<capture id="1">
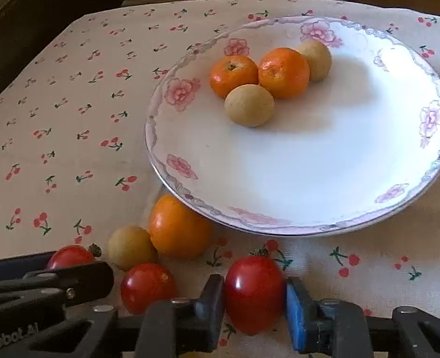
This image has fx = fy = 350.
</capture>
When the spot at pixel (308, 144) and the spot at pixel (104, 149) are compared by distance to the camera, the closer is the spot at pixel (308, 144).
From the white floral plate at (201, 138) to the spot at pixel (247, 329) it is 13 centimeters.
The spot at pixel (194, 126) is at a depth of 23 centimeters.
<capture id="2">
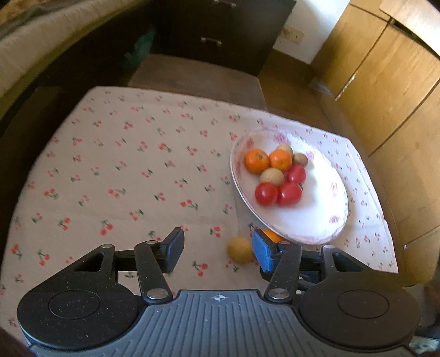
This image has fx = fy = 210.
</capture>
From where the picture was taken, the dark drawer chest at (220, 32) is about 71 centimeters away.
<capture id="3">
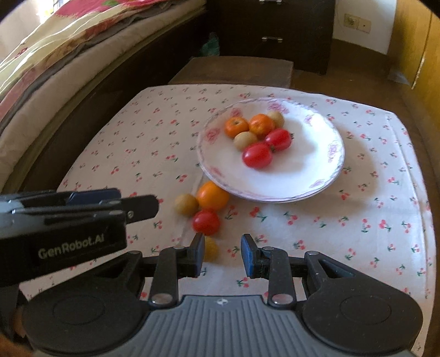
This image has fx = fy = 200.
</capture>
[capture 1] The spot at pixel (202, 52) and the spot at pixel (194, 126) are 6 centimeters apart.
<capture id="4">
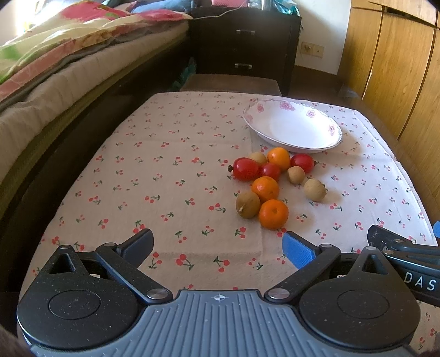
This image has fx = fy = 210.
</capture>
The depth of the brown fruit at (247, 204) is 22 centimeters.
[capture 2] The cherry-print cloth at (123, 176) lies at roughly 22 centimeters from the camera.
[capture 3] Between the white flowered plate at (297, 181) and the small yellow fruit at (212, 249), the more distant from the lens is the white flowered plate.
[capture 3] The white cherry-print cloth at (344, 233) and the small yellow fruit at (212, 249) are 14 centimeters apart.
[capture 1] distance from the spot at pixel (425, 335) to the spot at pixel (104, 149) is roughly 23 centimeters
